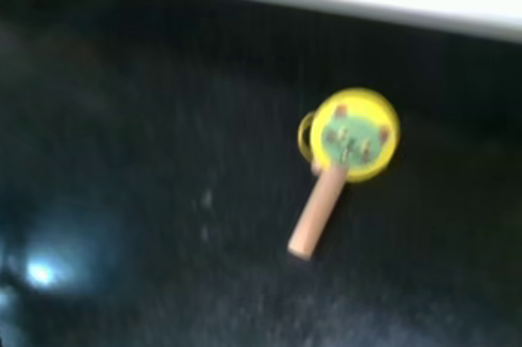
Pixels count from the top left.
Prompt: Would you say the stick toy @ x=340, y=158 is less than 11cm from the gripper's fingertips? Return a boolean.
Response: false

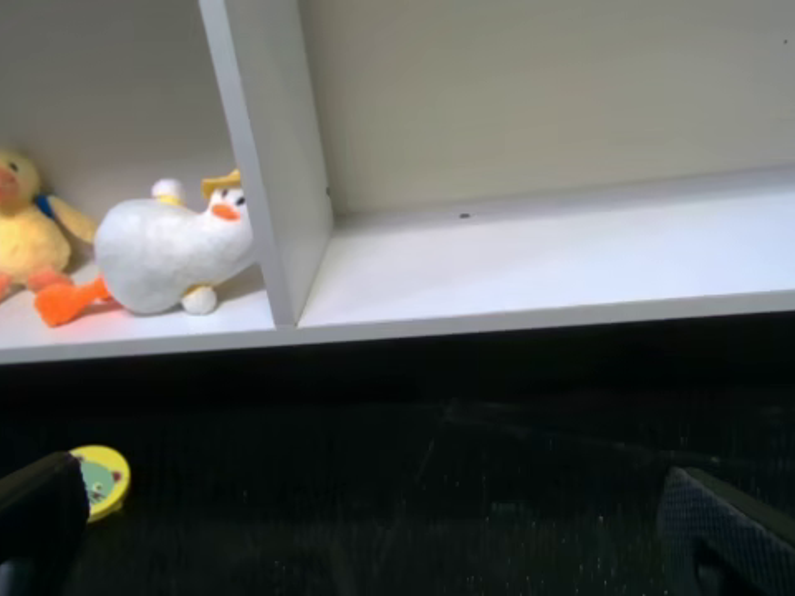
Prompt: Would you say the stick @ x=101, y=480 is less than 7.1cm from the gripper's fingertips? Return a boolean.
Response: true

